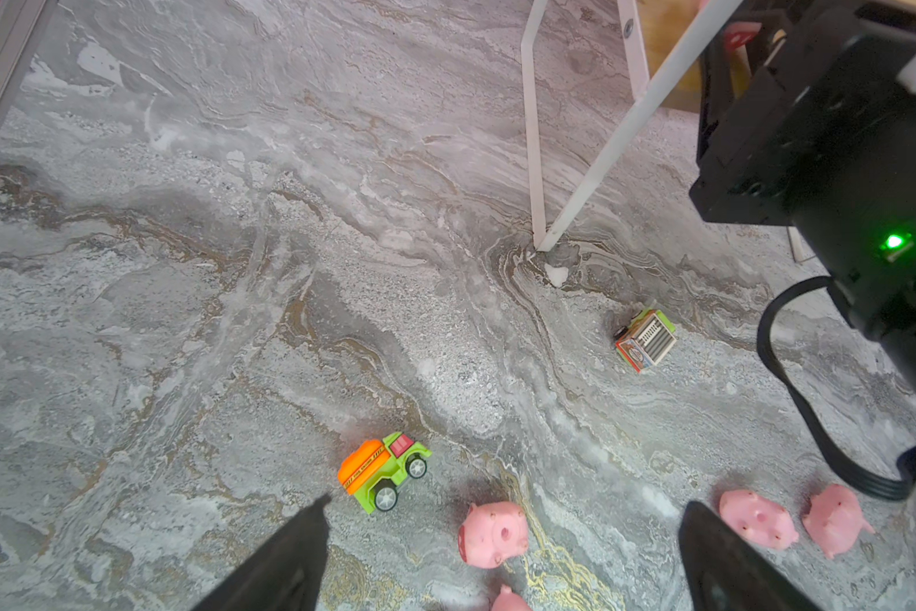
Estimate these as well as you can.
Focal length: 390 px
Scanning the photo from its right edge to its left, does the centre come after or before the white shelf leg seen at (679,55)? Answer in JSON. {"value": "after"}
Would the pig seen at (494,528) need a longer hook than the white shelf leg seen at (679,55) to pull it in to the camera? Answer in JSON. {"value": "yes"}
If I pad the canvas so the white shelf leg seen at (679,55) ends up centred, which side needs no padding, right or left? Answer in JSON. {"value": "left"}
